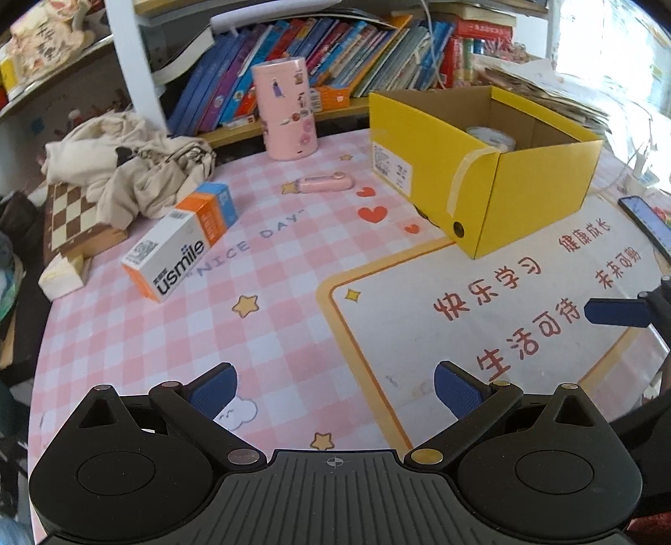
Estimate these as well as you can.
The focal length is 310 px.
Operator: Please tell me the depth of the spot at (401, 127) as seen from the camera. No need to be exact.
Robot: Approximately 317 mm
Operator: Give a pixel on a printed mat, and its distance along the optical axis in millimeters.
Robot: (293, 318), 268 mm
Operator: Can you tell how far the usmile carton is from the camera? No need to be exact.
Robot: Approximately 298 mm
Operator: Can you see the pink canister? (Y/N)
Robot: Y
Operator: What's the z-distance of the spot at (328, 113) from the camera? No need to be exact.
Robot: Approximately 520 mm
